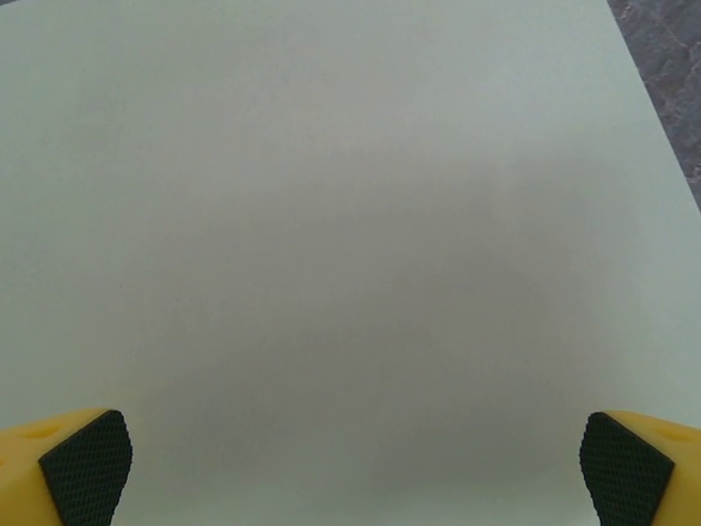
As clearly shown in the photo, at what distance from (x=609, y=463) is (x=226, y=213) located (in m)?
0.09

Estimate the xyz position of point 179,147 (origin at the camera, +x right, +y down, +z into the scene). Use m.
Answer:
(-0.041, -0.028, 0.112)

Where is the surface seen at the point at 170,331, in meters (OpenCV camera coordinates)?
(-0.042, 0.016, 0.109)

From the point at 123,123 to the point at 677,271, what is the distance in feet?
0.45

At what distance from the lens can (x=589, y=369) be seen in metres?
0.11

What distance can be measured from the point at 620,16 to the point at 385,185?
75 millimetres

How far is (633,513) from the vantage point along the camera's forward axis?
0.08m

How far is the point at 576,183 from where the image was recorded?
11.3cm

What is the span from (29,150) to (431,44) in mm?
101

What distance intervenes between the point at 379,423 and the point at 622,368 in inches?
2.30

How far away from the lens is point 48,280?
10.9cm

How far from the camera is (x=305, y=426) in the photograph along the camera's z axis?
10.7 cm

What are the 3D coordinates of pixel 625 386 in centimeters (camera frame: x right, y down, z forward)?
(6.4, 2.9, 10.9)

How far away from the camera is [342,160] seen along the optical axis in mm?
113

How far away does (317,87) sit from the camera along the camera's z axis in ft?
0.38

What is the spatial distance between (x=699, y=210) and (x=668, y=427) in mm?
60

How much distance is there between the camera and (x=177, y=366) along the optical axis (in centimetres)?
10.8

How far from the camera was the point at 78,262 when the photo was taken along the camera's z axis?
4.31 inches
